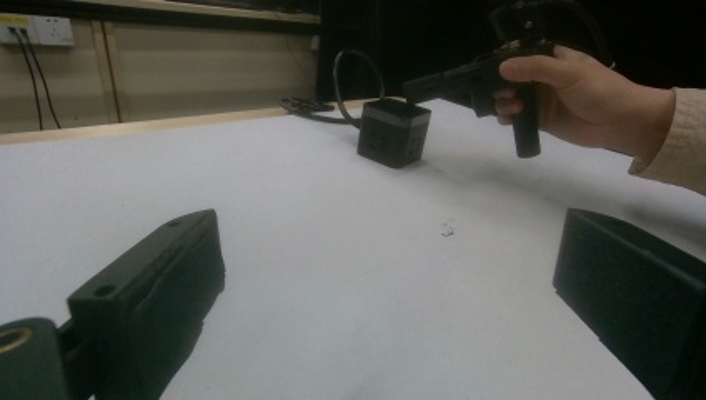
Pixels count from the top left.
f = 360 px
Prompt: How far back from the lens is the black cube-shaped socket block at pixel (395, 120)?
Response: 36.6 cm

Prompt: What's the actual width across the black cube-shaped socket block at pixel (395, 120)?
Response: 7.1 cm

